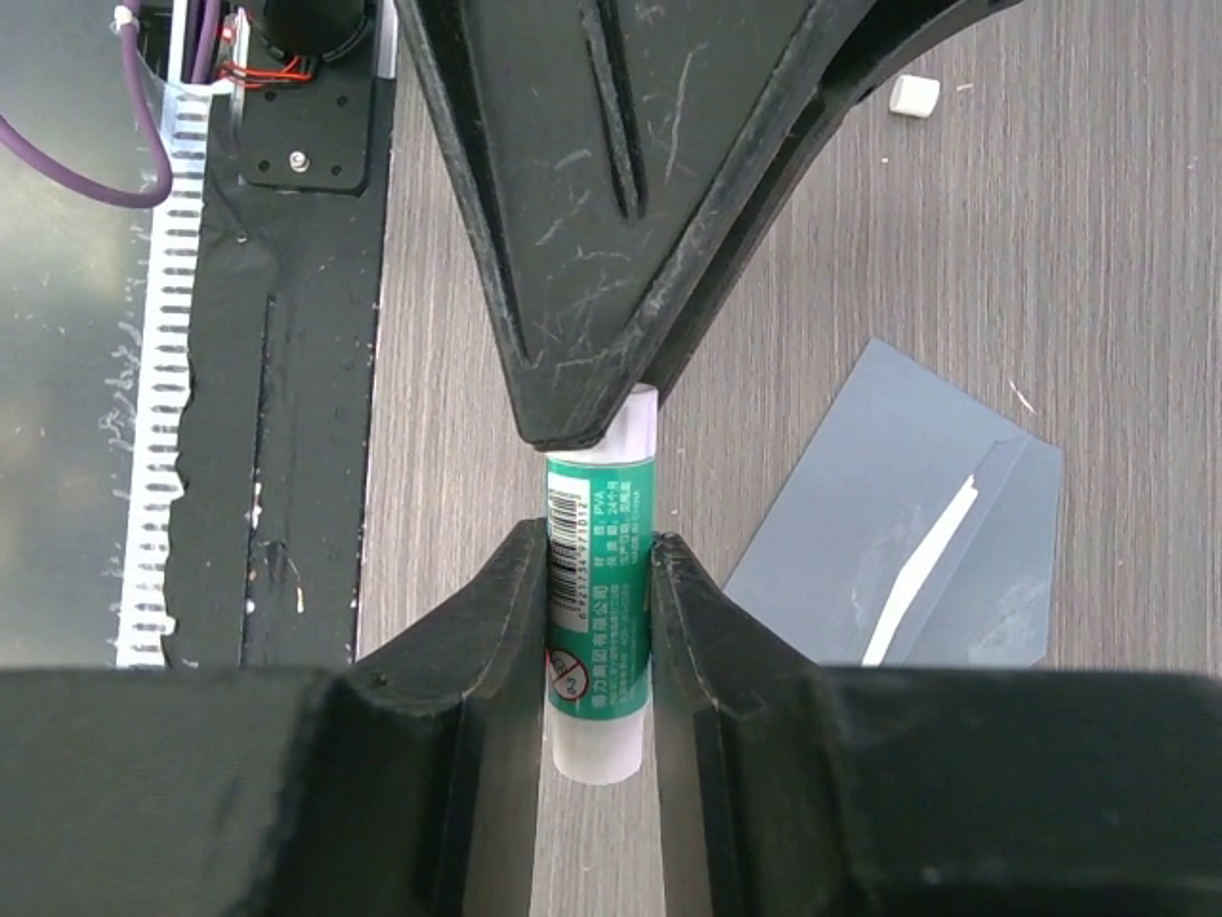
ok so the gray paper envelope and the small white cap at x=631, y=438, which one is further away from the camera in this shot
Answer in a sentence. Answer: Of the gray paper envelope and the small white cap at x=631, y=438, the camera is farther from the gray paper envelope.
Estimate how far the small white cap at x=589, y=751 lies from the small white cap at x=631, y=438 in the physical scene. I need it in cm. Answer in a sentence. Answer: A straight line from the small white cap at x=631, y=438 to the small white cap at x=589, y=751 would be 5.9 centimetres long.
